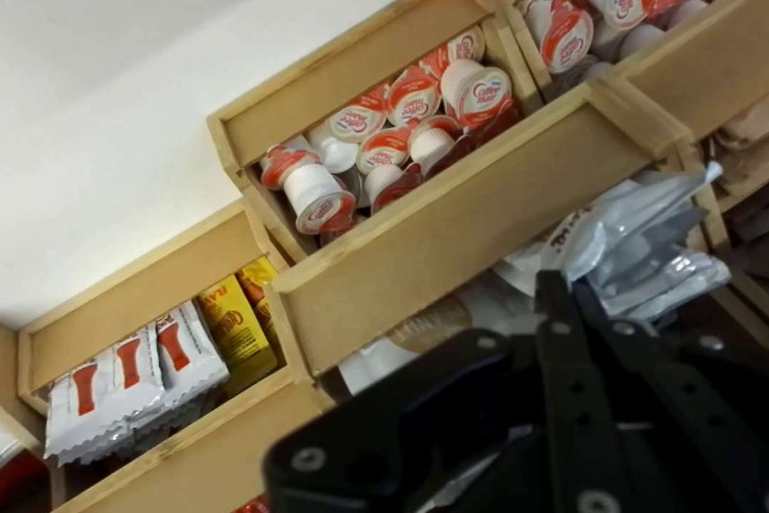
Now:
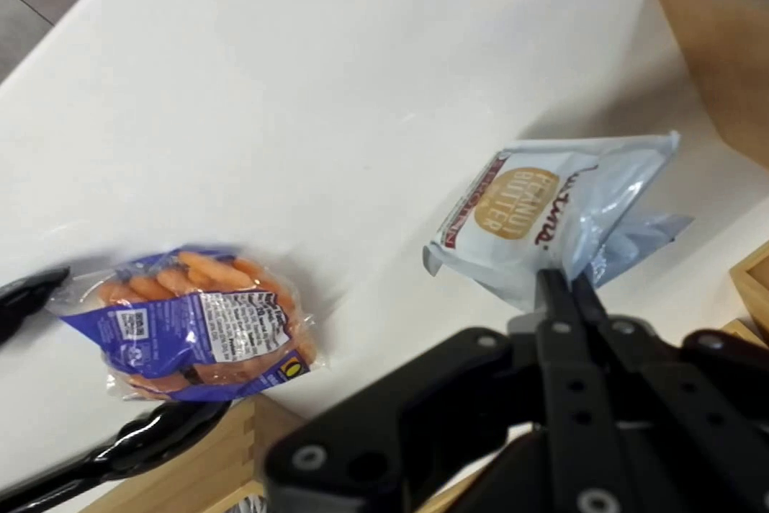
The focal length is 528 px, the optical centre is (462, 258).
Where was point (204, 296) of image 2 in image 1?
out of view
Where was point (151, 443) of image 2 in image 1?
out of view
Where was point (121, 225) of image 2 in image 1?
out of view
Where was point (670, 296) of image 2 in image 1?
[115, 137]
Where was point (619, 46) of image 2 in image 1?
out of view
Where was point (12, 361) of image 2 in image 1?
out of view
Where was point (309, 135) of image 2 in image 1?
out of view
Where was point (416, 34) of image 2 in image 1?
out of view
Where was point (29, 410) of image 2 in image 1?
out of view
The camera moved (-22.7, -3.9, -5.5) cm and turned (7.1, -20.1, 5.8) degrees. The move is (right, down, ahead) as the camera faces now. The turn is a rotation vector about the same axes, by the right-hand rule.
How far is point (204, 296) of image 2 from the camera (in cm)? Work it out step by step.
In image 1: out of view, so can't triangulate
Estimated depth ≈ 24.5 cm
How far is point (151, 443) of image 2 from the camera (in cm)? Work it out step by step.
In image 1: out of view, so can't triangulate
Estimated depth ≈ 28.6 cm
